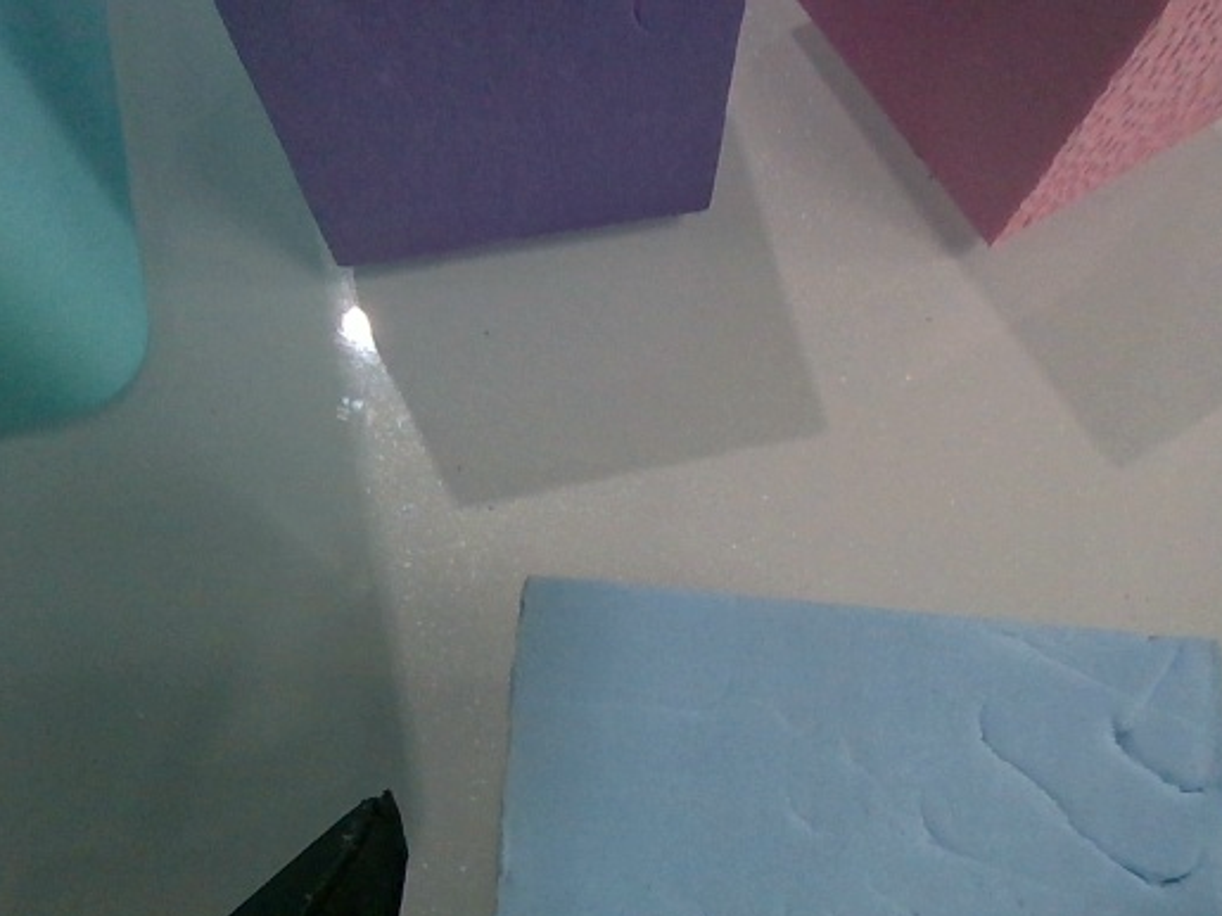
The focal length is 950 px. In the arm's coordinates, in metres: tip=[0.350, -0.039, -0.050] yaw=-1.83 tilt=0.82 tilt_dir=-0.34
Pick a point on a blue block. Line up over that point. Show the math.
Blue block: at (855, 886)
Going straight down, the gripper lands at: (761, 782)
Offset right in the image: about 0.003 m
Offset up in the image: about -0.010 m
Image right, in the arm's axes = (cos(yaw), sin(yaw)) = (cos(-1.83), sin(-1.83)) = (-0.256, -0.967)
Image up, in the arm's axes = (-sin(yaw), cos(yaw)) = (0.967, -0.256)
Move = offset right * image right + offset up * image up = 0.003 * (-0.256, -0.967) + (-0.010) * (0.967, -0.256) = (-0.010, 0.000) m
Goal = tip + move = (0.350, -0.039) + (-0.010, 0.000) = (0.340, -0.039) m
Length of the move = sqrt((-0.010)^2 + 0.000^2) = 0.010 m
Lined up before the move (within 0.02 m)? 0.010 < 0.02, so yes
